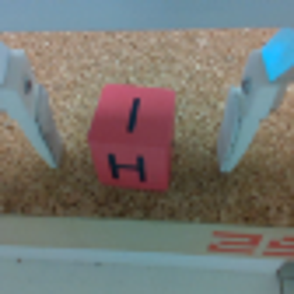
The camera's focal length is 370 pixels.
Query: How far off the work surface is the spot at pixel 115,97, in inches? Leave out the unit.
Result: 1.4
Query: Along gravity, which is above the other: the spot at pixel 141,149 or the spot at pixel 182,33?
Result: spot at pixel 141,149
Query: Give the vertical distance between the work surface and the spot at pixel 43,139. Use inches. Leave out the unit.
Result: 1.0
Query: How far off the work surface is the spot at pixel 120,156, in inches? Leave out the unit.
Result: 1.0
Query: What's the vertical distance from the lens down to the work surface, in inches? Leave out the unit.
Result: 6.2
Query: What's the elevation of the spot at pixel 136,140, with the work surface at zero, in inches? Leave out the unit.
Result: 1.4
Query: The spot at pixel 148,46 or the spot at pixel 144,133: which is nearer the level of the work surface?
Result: spot at pixel 148,46
